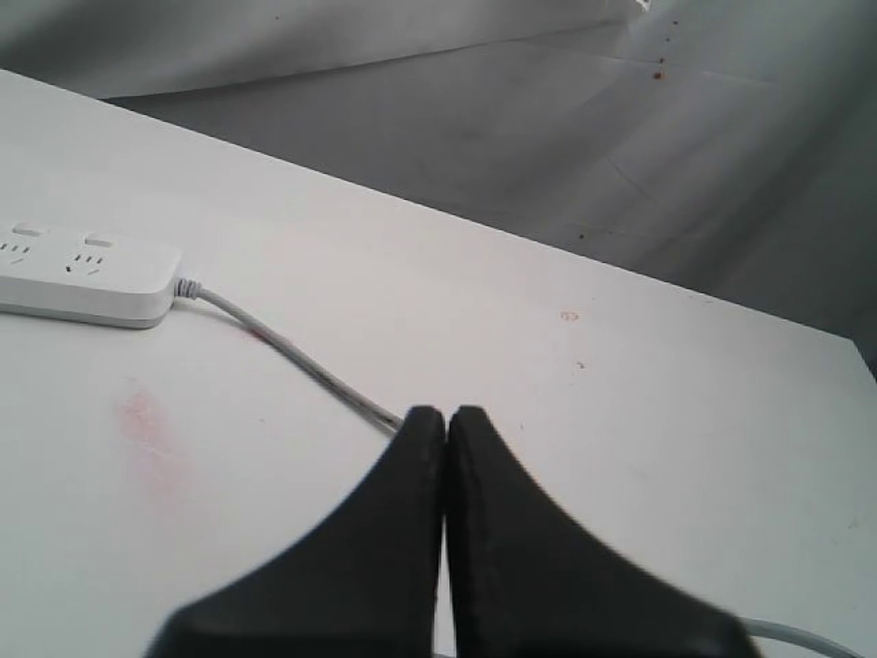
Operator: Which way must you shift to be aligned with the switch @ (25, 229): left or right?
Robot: left
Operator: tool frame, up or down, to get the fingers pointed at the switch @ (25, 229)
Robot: down
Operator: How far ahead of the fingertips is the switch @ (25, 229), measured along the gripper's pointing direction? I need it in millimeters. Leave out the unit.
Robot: 328
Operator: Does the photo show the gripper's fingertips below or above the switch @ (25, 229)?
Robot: below
